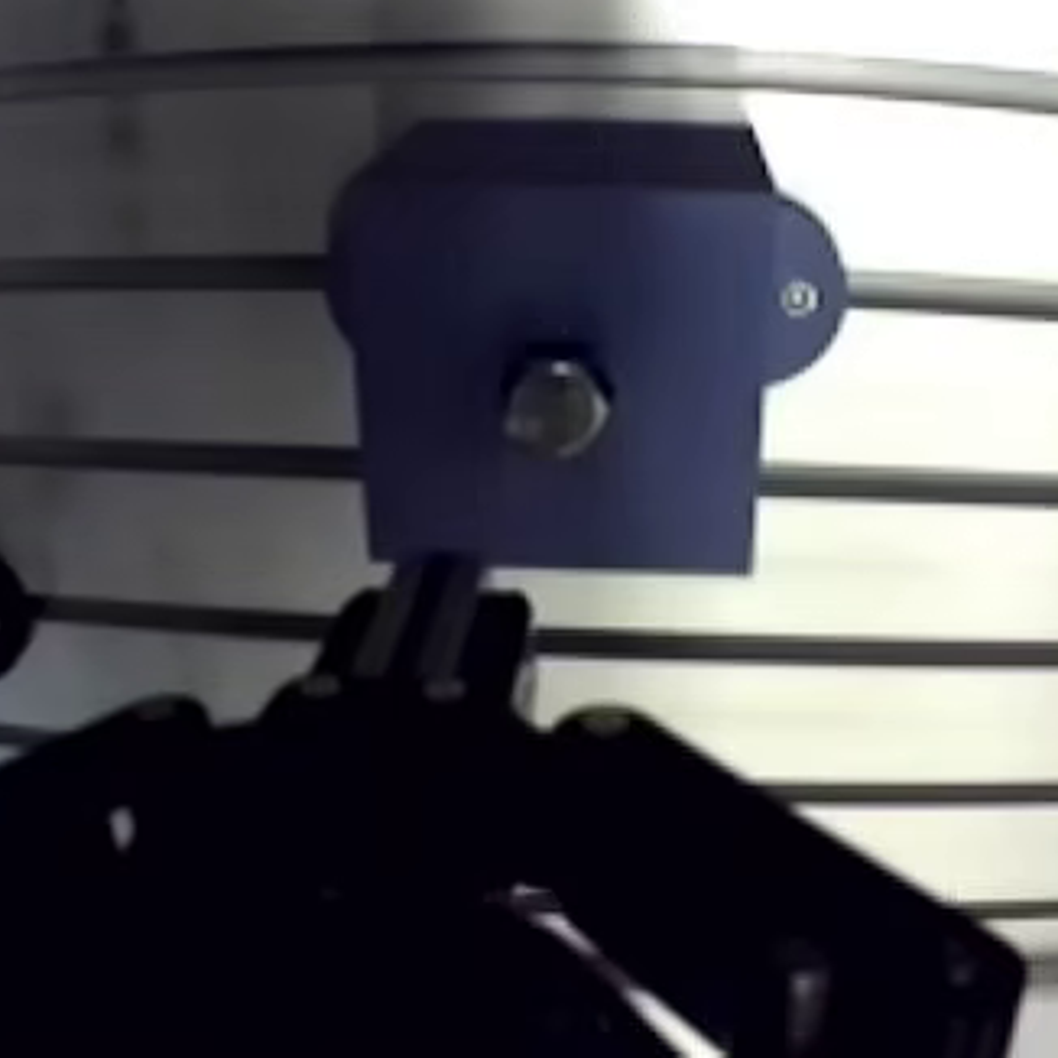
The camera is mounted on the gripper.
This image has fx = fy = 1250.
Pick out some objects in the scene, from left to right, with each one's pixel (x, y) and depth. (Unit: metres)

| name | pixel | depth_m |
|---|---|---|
| metal hex bolt | [553, 407] | 0.212 |
| blue block | [666, 261] | 0.210 |

